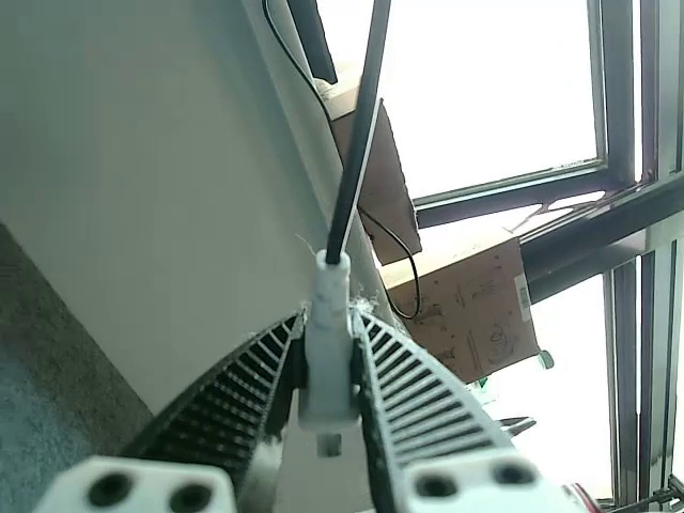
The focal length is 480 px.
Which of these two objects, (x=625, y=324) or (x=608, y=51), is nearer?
(x=608, y=51)

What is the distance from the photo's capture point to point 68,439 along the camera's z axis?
366 millimetres

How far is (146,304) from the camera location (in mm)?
443

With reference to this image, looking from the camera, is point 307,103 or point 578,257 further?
point 578,257

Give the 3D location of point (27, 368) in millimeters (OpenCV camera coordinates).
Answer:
(-230, 80, 353)

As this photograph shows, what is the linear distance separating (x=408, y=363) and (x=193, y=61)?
13.35 inches

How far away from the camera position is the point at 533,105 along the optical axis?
76.7 cm

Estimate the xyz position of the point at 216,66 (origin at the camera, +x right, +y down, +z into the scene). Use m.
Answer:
(-0.097, -0.148, 0.374)

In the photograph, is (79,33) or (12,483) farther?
(79,33)

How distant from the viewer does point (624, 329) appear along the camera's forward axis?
96.0 centimetres

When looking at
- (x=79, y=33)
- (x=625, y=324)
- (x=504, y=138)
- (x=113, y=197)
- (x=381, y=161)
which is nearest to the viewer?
(x=79, y=33)

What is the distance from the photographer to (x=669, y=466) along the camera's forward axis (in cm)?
117.0

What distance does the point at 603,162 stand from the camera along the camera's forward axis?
791 millimetres

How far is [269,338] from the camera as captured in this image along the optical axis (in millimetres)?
119

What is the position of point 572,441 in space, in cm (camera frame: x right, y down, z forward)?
(55.2, 44.1, 116.1)

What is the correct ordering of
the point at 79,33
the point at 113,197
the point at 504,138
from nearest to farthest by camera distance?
the point at 79,33, the point at 113,197, the point at 504,138

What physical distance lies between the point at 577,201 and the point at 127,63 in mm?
729

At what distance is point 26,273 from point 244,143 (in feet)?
0.668

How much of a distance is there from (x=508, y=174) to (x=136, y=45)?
25.20 inches

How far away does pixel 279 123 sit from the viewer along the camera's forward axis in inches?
15.93

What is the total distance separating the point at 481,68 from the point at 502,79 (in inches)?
1.63

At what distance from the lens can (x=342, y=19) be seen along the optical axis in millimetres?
496

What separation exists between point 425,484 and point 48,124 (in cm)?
38.9
